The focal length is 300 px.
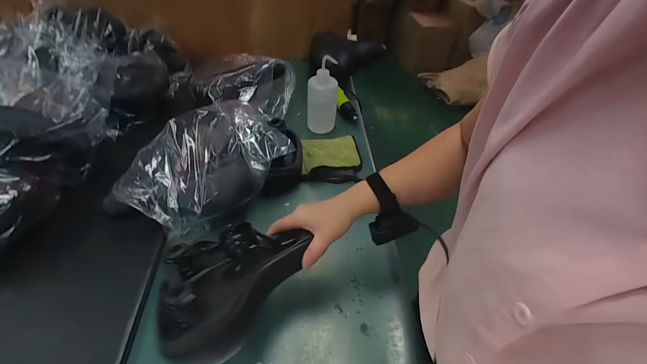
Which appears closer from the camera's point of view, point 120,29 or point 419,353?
point 419,353

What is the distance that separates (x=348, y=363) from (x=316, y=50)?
0.803m

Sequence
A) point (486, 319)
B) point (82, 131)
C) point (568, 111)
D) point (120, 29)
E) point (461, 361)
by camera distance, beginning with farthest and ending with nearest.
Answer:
point (120, 29), point (82, 131), point (461, 361), point (486, 319), point (568, 111)

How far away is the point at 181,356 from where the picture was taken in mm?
343

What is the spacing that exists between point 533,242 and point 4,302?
72.0 cm

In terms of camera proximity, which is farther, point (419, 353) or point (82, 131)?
point (82, 131)

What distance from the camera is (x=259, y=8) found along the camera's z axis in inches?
36.17

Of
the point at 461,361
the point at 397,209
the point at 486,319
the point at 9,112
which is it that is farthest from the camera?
the point at 9,112

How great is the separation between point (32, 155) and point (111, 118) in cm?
21.3

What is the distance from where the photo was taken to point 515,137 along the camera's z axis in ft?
0.685

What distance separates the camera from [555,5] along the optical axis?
189 millimetres

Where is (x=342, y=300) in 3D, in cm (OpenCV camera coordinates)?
(3.2, 20.3, 51.4)

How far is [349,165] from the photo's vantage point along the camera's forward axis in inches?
28.57

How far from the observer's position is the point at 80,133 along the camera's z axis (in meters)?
0.616

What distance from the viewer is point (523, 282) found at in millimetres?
182

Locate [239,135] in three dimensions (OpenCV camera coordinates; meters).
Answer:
(-0.144, -0.080, 0.518)

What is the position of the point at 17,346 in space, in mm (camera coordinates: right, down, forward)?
(-449, 241, 439)

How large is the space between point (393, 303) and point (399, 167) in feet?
0.787

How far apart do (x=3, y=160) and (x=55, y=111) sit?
0.184m

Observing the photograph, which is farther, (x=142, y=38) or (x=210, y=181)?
(x=142, y=38)

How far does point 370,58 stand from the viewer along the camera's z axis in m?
1.067

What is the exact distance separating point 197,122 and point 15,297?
0.410 m

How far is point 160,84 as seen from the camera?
2.674 feet
